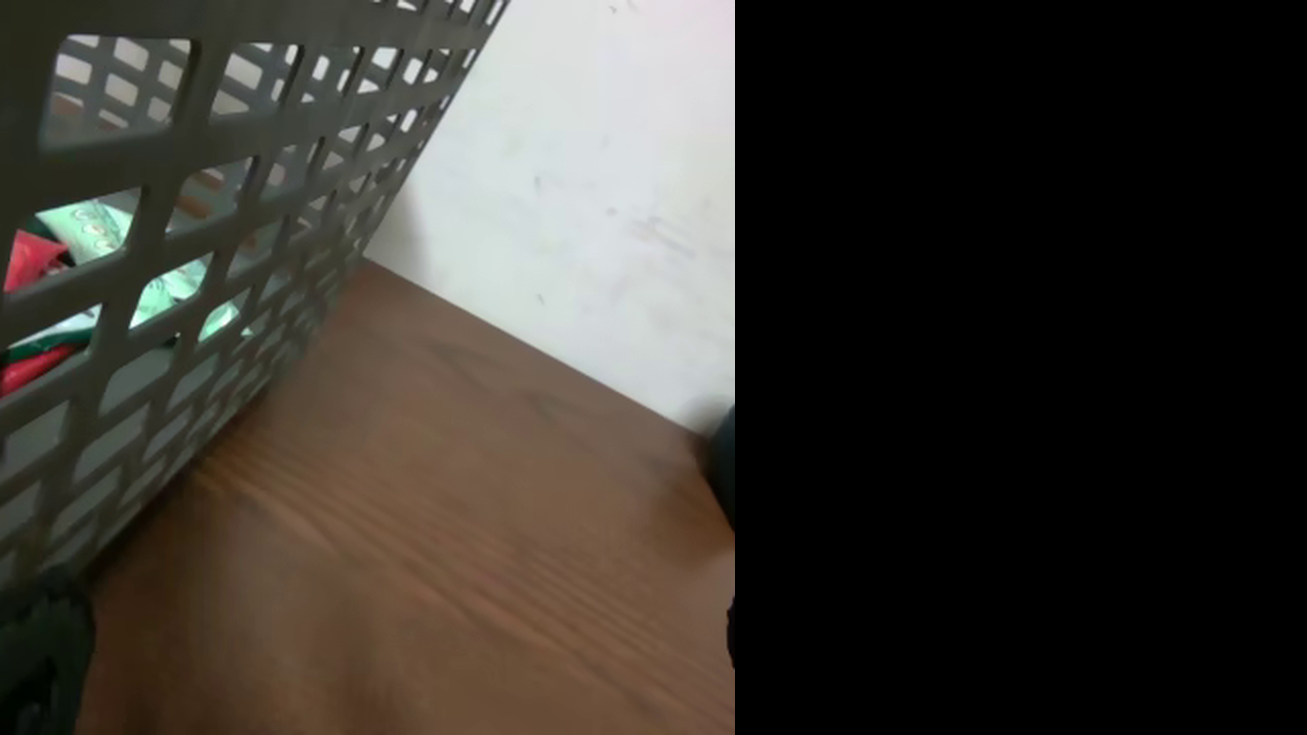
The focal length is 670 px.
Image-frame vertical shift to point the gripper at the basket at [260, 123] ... Up.
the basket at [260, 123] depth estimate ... 13.1 cm.
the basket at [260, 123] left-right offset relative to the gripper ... Left: 2.8 cm.
